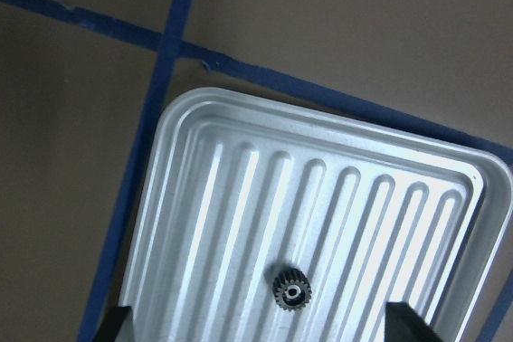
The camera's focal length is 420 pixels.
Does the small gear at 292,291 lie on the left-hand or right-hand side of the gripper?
right

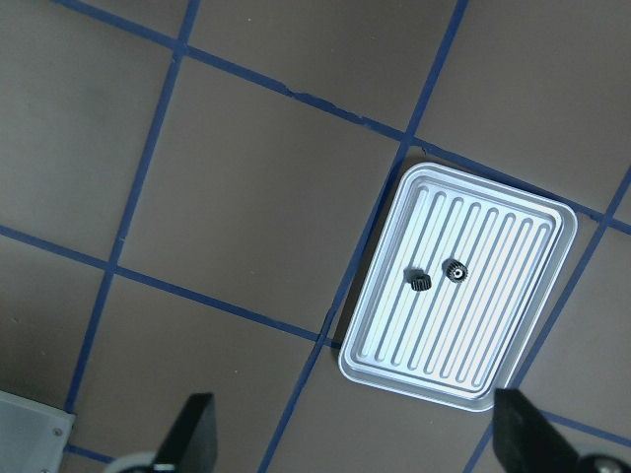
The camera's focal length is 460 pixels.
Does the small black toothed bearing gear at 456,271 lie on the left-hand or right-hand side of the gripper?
right

